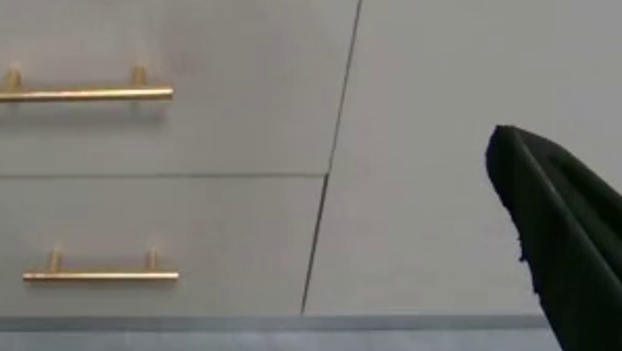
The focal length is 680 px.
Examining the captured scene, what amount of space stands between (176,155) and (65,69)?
12.6 centimetres

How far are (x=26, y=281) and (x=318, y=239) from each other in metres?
0.299

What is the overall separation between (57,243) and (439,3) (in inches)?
16.36

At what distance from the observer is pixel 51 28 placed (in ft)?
1.544

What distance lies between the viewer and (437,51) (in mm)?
540

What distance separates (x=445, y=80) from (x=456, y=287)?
31.3 cm

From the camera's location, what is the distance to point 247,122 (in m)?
0.568

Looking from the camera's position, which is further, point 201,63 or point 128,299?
point 128,299

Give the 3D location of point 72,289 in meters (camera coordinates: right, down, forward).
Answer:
(-0.265, 0.127, 0.730)

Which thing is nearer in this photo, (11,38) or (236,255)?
(11,38)

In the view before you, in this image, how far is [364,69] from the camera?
0.544m

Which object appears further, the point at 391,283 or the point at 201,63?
the point at 391,283

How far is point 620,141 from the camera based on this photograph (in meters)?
0.646

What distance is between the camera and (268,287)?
758 mm

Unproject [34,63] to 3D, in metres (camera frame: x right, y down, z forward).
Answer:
(-0.209, -0.085, 0.490)

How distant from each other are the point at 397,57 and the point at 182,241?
282 millimetres

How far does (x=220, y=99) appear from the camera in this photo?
545mm

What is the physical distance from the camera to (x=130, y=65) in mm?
506

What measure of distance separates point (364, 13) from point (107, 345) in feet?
1.621

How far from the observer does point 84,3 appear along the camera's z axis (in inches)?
18.07

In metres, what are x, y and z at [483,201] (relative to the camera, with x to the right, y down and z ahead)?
(0.158, 0.024, 0.687)
